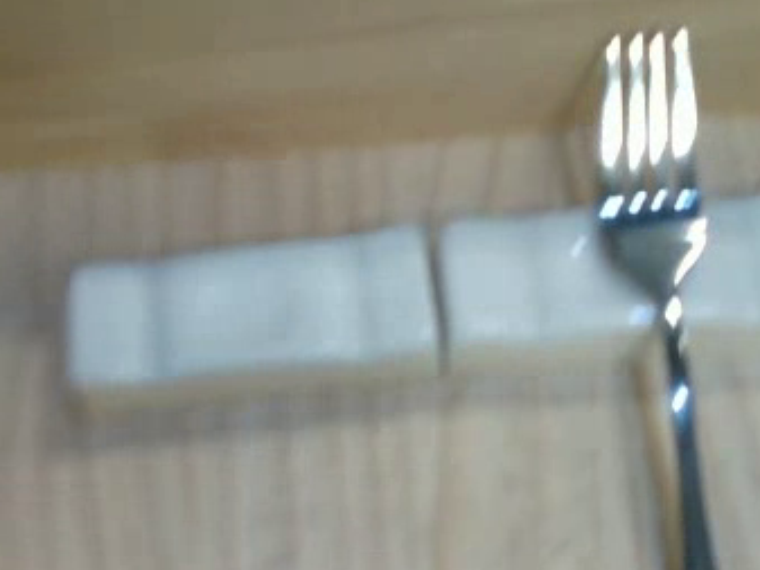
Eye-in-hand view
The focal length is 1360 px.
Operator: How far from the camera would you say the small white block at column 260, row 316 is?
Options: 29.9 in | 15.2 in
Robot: 15.2 in
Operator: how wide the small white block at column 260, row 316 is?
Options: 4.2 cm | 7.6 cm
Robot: 4.2 cm
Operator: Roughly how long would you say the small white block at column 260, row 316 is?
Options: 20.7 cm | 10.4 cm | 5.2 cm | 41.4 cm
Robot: 10.4 cm
